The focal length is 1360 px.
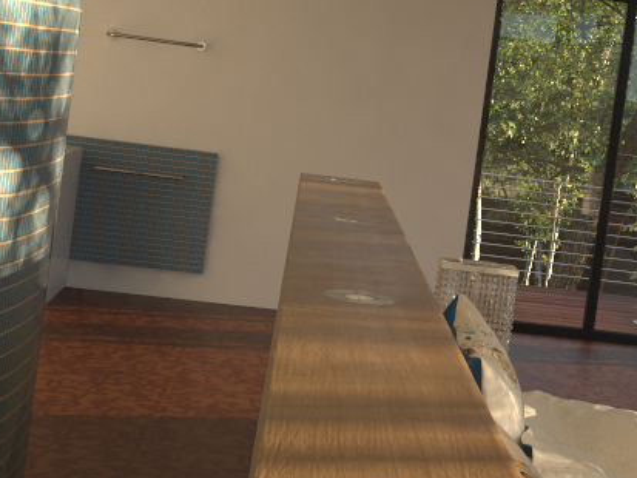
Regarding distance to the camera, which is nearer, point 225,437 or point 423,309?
point 423,309

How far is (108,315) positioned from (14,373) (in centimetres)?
430

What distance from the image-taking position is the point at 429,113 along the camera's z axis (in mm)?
7646

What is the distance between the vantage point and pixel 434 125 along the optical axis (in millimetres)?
7653

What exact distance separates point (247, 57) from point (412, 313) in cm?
520

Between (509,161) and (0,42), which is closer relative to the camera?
(0,42)

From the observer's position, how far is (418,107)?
7.64 meters

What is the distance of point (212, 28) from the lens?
24.9 ft

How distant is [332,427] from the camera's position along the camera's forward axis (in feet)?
5.63

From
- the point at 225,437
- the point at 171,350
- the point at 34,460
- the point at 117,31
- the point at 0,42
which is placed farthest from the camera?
the point at 117,31

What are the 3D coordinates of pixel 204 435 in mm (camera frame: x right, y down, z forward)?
(-407, 712, 5165)

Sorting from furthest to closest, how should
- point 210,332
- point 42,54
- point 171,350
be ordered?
point 210,332 > point 171,350 > point 42,54

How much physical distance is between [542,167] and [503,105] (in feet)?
1.39

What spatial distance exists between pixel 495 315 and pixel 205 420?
1.57 m

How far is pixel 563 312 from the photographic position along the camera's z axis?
311 inches

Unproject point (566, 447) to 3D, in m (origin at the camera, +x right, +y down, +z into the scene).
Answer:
(0.53, 0.45, 2.91)

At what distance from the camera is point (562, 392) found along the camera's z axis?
21.3ft

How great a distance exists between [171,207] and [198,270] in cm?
38

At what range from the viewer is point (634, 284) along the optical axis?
7.88 meters

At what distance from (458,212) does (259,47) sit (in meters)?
1.44

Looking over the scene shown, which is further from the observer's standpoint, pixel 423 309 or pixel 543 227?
pixel 543 227

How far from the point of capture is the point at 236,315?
7493mm

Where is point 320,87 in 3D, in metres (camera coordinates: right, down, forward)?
(0.01, -0.85, 7.63)
